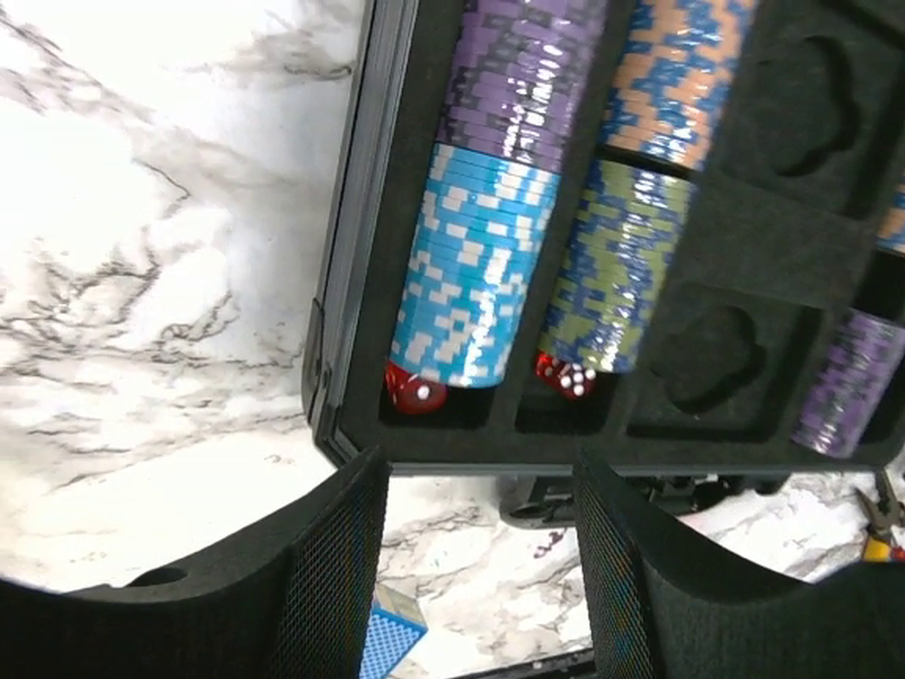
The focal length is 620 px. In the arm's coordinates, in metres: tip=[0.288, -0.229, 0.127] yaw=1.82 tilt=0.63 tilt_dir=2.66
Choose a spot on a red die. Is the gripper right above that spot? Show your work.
Red die: at (416, 395)
Spot straight below the gripper: (412, 383)
Offset right in the image ≈ 0.005 m
Offset up in the image ≈ -0.012 m
Image right, in the arm's axes = (cos(yaw), sin(yaw)) = (cos(1.82), sin(1.82)) = (-0.247, 0.969)
Image up, in the arm's axes = (-sin(yaw), cos(yaw)) = (-0.969, -0.247)
Move = offset right · image right + offset up · image up = 0.005 · (-0.247, 0.969) + (-0.012) · (-0.969, -0.247) = (0.010, 0.008) m
New position = tip + move = (0.288, -0.229) + (0.010, 0.008) = (0.298, -0.221) m
Length of the move = √(0.010² + 0.008²) = 0.013 m
Lined up (within 0.02 m)? 0.013 < 0.02, so yes
